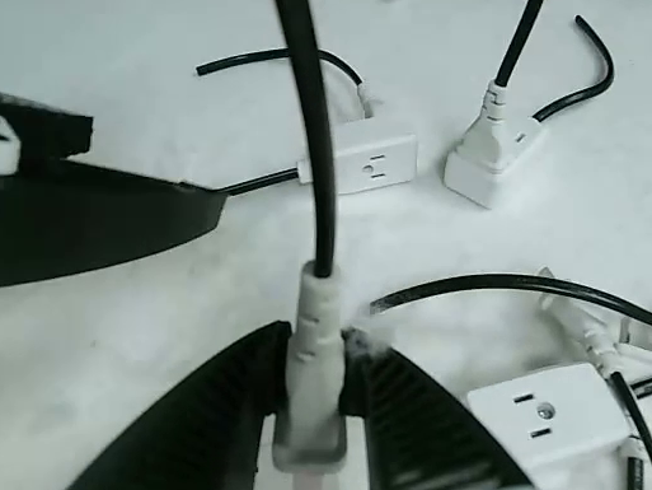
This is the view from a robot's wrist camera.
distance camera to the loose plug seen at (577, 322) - 21.6 centimetres
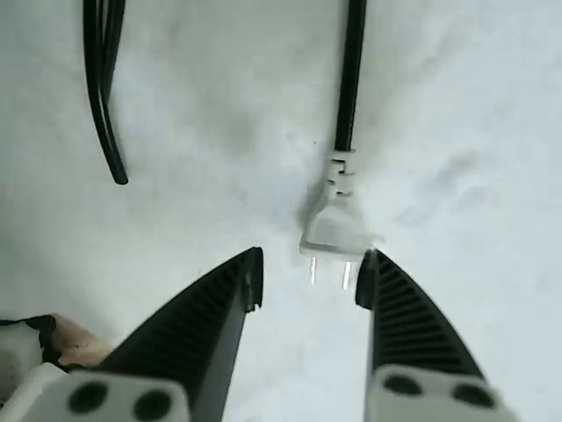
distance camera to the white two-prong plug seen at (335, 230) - 15.4 centimetres
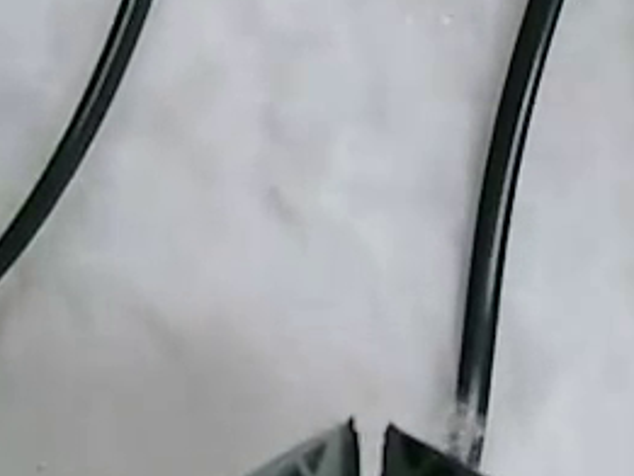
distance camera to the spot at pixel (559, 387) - 15.5 centimetres
